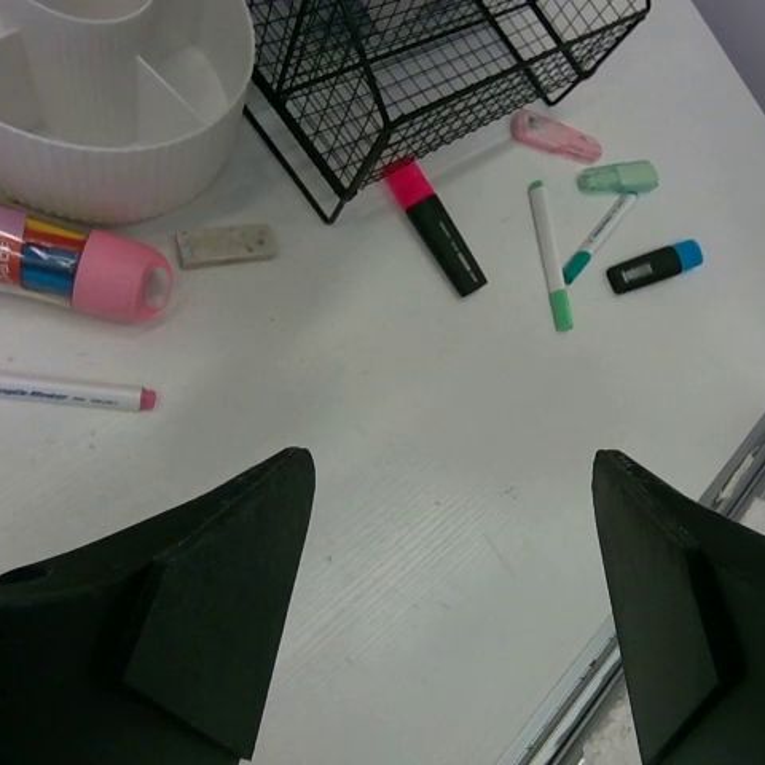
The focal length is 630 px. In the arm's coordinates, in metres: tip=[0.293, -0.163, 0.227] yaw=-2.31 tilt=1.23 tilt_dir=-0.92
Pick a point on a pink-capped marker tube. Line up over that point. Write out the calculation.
Pink-capped marker tube: at (56, 266)
Going straight down, the gripper lands at: (276, 531)
Error right in the picture ≈ -0.121 m
Error up in the picture ≈ 0.117 m
Picture right, in the arm's axes = (cos(yaw), sin(yaw)) = (cos(-2.31), sin(-2.31)) = (-0.674, -0.739)
Picture up, in the arm's axes = (-sin(yaw), cos(yaw)) = (0.739, -0.674)
Move = error right × picture right + error up × picture up = -0.121 × (-0.674, -0.739) + 0.117 × (0.739, -0.674) = (0.168, 0.011) m
Goal = tip + move = (0.293, -0.163) + (0.168, 0.011) = (0.461, -0.152) m
Length of the move = √(0.168² + 0.011²) = 0.168 m
Lined up before the move (within 0.02 m)? 0.168 ≥ 0.02, so no
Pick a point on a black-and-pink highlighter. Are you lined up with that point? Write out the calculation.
Black-and-pink highlighter: at (437, 228)
Going straight down, the gripper lands at: (276, 531)
Error right in the picture ≈ 0.087 m
Error up in the picture ≈ 0.205 m
Picture right, in the arm's axes = (cos(yaw), sin(yaw)) = (cos(-2.31), sin(-2.31)) = (-0.674, -0.739)
Picture up, in the arm's axes = (-sin(yaw), cos(yaw)) = (0.739, -0.674)
Move = error right × picture right + error up × picture up = 0.087 × (-0.674, -0.739) + 0.205 × (0.739, -0.674) = (0.093, -0.202) m
Goal = tip + move = (0.293, -0.163) + (0.093, -0.202) = (0.386, -0.365) m
Length of the move = √(0.093² + (-0.202)²) = 0.222 m
Lined up (within 0.02 m)? 0.222 ≥ 0.02, so no
